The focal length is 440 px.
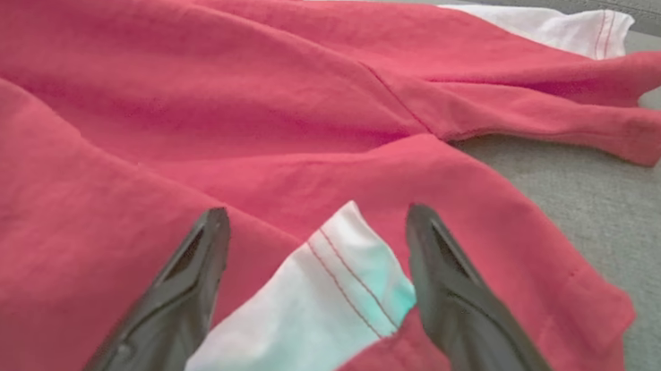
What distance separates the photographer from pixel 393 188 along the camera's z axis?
0.492 ft

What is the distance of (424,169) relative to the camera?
0.491 ft

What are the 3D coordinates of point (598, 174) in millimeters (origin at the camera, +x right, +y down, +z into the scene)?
(112, -4, 188)

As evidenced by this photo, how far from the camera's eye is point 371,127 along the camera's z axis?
0.554 ft

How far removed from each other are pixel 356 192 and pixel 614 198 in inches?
4.25

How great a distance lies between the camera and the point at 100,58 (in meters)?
0.156

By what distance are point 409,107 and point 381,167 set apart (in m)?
0.037

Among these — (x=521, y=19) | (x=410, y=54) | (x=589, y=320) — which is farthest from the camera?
(x=521, y=19)

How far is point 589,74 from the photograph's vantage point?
7.99 inches

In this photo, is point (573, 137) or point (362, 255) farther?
point (573, 137)

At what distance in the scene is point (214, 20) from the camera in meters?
0.160

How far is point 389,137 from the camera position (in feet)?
0.564

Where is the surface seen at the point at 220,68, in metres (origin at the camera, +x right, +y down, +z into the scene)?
(-0.041, -0.044, 0.163)

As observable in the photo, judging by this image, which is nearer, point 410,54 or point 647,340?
point 647,340

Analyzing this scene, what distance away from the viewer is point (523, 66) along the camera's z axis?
0.677 ft

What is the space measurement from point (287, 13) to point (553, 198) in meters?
0.140

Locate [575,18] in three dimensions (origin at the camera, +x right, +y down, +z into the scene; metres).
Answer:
(0.139, -0.096, 0.255)

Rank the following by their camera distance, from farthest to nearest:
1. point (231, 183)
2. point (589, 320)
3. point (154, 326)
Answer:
point (231, 183)
point (589, 320)
point (154, 326)

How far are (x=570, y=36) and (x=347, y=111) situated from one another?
16.4cm

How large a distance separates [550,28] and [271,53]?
177 mm

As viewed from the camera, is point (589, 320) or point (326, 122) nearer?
point (589, 320)

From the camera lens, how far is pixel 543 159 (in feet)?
0.628
